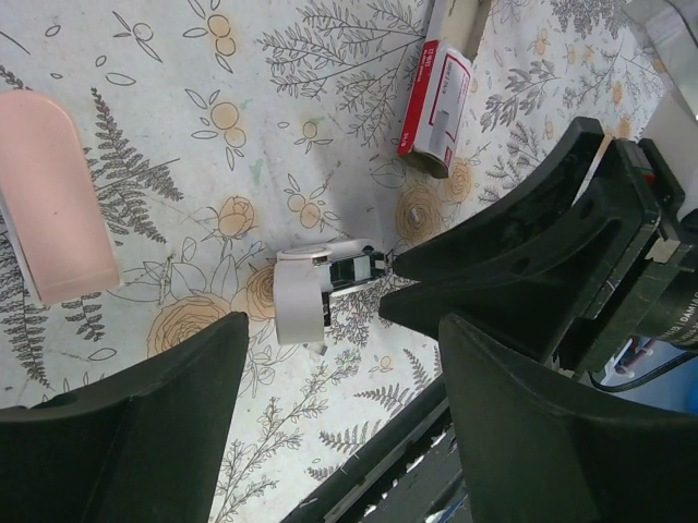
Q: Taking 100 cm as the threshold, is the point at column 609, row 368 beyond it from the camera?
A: no
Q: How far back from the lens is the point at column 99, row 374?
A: 16.5 cm
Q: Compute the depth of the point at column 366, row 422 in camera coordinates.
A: 25.3 cm
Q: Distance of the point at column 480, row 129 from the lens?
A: 28.7 cm
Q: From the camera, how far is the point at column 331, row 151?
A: 21.8 cm
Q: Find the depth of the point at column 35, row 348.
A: 15.2 cm
